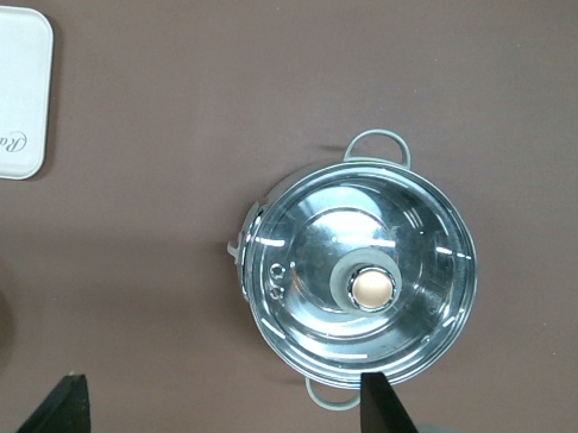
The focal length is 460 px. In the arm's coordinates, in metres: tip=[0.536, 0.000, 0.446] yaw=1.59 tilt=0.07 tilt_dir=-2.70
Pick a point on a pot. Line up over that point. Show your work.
Pot: pixel (356, 259)
Spot straight below the gripper: (251, 255)
Offset right in the image ~ 0.102 m
Offset up in the image ~ 0.000 m
Image right, in the arm's axes = (cos(yaw), sin(yaw)) = (cos(1.59), sin(1.59)) = (-0.019, 1.000)
Image up, in the arm's axes = (-sin(yaw), cos(yaw)) = (-1.000, -0.019)
Move = offset right * image right + offset up * image up = 0.102 * (-0.019, 1.000) + 0.000 * (-1.000, -0.019) = (-0.002, 0.102) m
Target = tip + move = (0.536, 0.000) + (-0.002, 0.102) = (0.534, 0.102) m
Distance to move = sqrt((-0.002)**2 + 0.102**2) = 0.102 m
Lined up before moving (within 0.02 m)? 0.102 >= 0.02, so no
